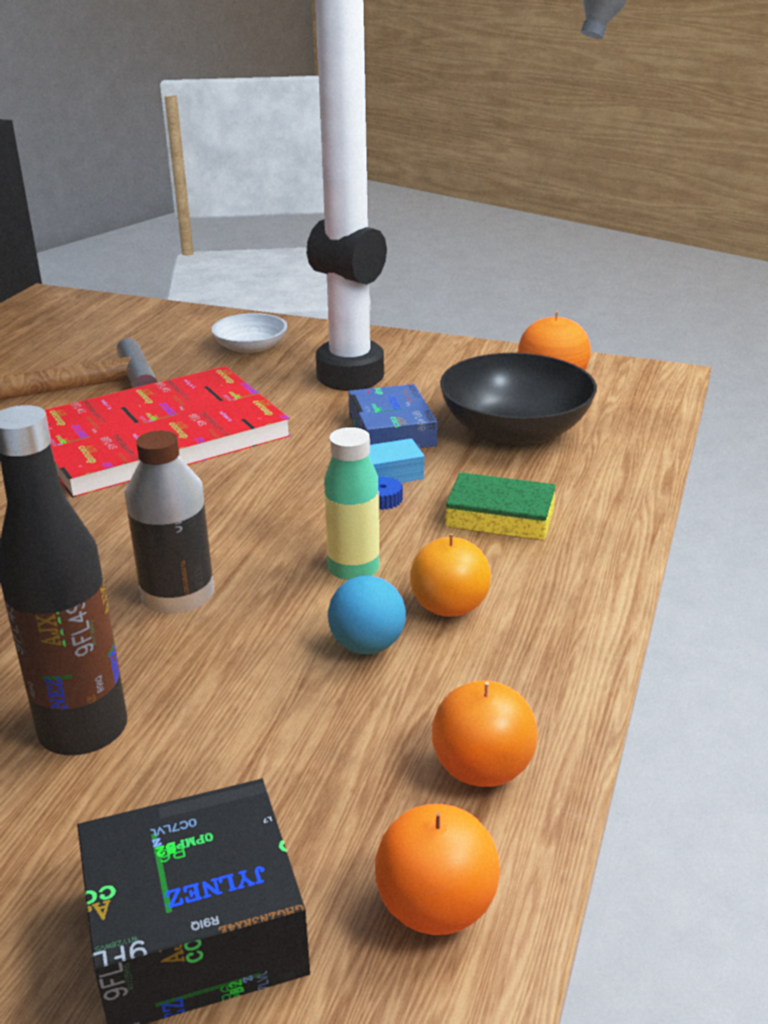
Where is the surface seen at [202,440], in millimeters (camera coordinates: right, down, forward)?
(-175, -69, 1035)

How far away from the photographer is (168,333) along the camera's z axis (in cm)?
132.2

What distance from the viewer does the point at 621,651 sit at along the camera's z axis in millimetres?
787

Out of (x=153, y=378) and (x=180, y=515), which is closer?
(x=180, y=515)

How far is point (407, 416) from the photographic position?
3.466ft

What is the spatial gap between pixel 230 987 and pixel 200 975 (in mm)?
21

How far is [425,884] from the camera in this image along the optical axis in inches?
21.63

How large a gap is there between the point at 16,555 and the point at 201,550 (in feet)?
0.677

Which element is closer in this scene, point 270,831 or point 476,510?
point 270,831

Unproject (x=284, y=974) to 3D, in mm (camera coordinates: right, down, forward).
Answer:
(-51, 239, 555)

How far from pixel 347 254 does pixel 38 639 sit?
582mm

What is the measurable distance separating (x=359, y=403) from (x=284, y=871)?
1.987 ft

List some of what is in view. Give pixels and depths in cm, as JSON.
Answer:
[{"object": "bottle", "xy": [168, 527], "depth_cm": 79.2}]

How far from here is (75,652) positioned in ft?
2.172

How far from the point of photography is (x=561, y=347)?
113.1 cm

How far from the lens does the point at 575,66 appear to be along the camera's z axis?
406.0 cm

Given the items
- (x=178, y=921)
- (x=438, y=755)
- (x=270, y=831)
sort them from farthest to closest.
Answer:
(x=438, y=755) > (x=270, y=831) > (x=178, y=921)

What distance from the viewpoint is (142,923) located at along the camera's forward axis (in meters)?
0.528
